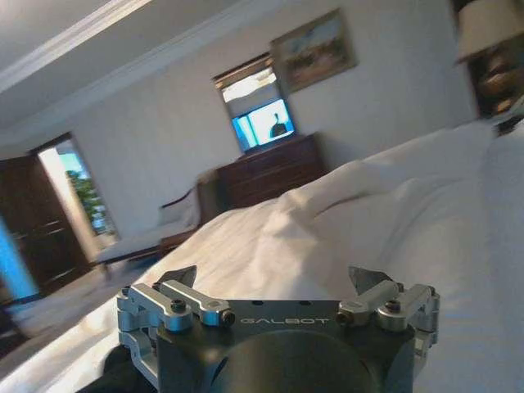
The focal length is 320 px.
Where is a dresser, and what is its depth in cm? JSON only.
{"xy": [259, 176], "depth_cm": 345.8}
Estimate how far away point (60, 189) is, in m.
4.84
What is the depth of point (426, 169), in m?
0.76
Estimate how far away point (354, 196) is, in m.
0.64
